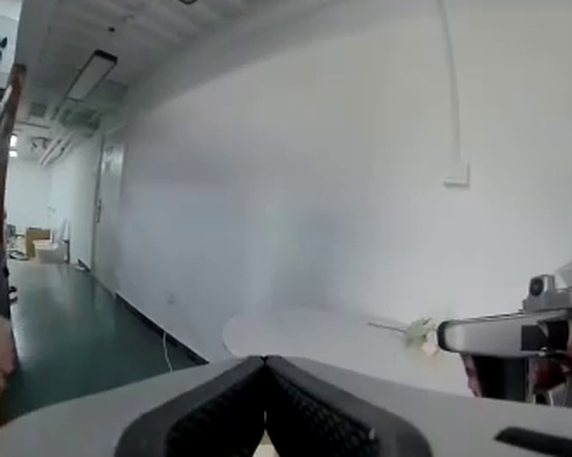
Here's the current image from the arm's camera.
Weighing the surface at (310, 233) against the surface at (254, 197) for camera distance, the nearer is the surface at (310, 233).
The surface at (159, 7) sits 1.5m from the camera.
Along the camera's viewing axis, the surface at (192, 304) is 1.8m out.
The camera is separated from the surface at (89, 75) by 1.8m.
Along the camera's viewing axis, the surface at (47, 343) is 1.5m out.
